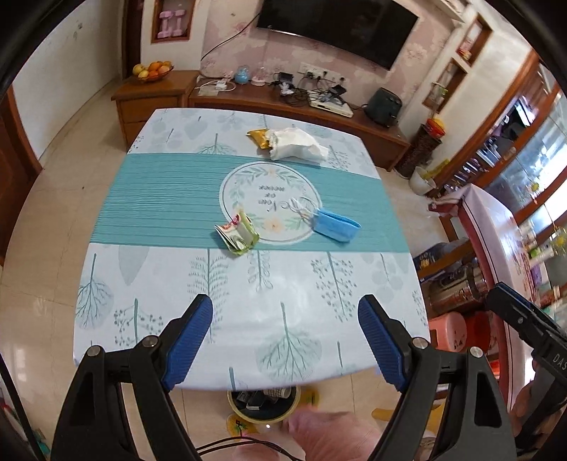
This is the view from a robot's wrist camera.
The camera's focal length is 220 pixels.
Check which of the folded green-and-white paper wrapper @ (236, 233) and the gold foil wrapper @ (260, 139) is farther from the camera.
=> gold foil wrapper
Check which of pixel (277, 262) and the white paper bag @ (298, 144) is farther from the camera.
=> white paper bag @ (298, 144)
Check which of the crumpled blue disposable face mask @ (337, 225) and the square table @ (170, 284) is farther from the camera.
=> crumpled blue disposable face mask
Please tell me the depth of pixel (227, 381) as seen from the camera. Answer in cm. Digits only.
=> 24.8
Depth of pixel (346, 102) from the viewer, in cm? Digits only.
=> 156.9
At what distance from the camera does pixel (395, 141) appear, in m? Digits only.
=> 1.517
